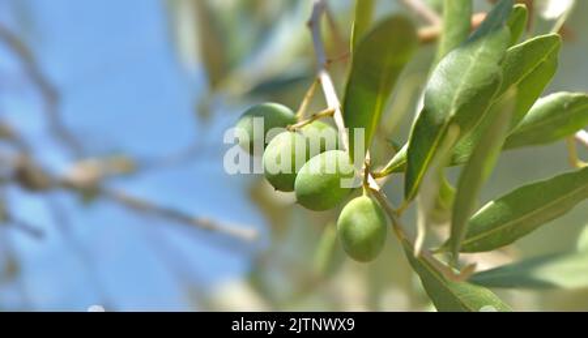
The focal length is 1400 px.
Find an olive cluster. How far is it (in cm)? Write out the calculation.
Location: (315, 174)
Edge pixels: (254, 106), (382, 248)
Span in pixels = √((382 - 254)² + (248 - 106)²) = 191 px
Actual span ≈ 6.0 cm
Depth = focal length · actual span / span in pixels = 1400 · 6.0 / 191 = 44.0 cm
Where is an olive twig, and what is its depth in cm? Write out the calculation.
Location: (424, 252)
Edge pixels: (371, 191), (464, 281)
Span in pixels = √((464 - 371)² + (281 - 191)²) = 129 px
Actual span ≈ 4.0 cm
Depth = focal length · actual span / span in pixels = 1400 · 4.0 / 129 = 43.4 cm
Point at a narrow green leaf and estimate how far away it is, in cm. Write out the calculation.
Location: (480, 170)
Edge pixels: (451, 252), (511, 92)
Span in pixels = √((511 - 451)² + (252 - 92)²) = 171 px
Actual span ≈ 4.9 cm
Depth = focal length · actual span / span in pixels = 1400 · 4.9 / 171 = 40.1 cm
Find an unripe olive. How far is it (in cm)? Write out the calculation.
Location: (362, 229)
Edge pixels: (362, 196), (363, 261)
Span in pixels = √((363 - 362)² + (261 - 196)²) = 65 px
Actual span ≈ 2.0 cm
Depth = focal length · actual span / span in pixels = 1400 · 2.0 / 65 = 43.1 cm
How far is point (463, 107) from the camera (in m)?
0.42
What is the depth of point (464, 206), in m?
0.40
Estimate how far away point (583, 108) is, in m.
0.48
